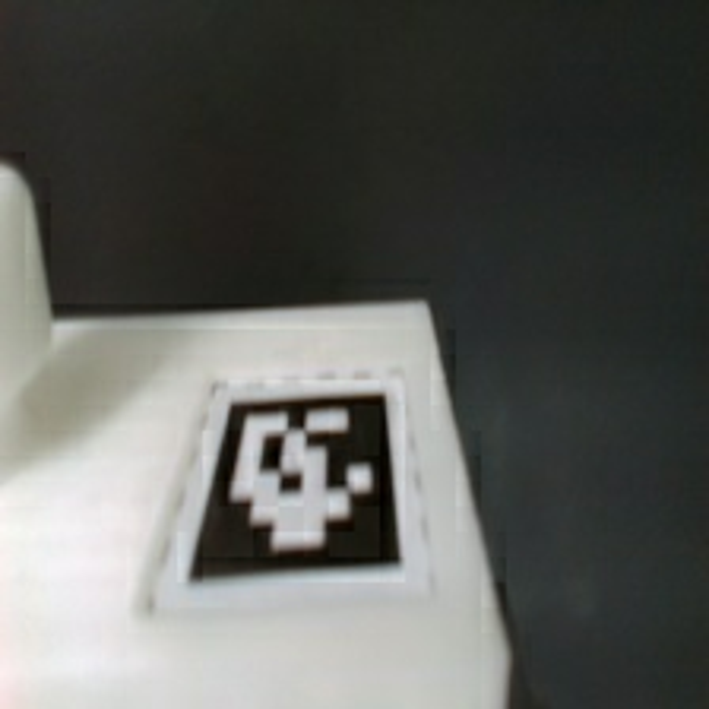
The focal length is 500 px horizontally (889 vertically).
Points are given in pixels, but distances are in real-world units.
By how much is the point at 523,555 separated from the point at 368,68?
102 mm

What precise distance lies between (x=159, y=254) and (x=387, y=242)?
0.07 m

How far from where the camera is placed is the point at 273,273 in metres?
0.15

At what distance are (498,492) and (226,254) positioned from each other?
3.74 inches

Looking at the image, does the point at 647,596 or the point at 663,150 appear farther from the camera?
the point at 647,596

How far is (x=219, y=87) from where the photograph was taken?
134 mm

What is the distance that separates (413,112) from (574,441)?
7.8cm

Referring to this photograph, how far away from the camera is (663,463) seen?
0.527 feet

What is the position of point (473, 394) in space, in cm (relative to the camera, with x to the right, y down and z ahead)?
(3.5, 0.8, 15.5)

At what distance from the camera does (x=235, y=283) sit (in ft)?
0.48

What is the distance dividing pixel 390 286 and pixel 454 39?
4.2 centimetres

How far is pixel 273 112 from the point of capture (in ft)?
0.45

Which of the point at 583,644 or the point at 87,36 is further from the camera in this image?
the point at 583,644

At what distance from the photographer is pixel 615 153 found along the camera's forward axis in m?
0.14

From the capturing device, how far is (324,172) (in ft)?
0.46

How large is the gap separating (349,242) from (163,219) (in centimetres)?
5.3

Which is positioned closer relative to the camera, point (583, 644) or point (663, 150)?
point (663, 150)

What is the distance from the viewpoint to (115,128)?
13.7cm

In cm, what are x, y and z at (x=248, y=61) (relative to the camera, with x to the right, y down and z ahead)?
(-3.0, -4.3, 13.3)

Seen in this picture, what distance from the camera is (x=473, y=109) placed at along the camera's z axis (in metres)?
0.14

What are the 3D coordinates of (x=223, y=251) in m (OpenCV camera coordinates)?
(-0.039, -0.016, 0.144)
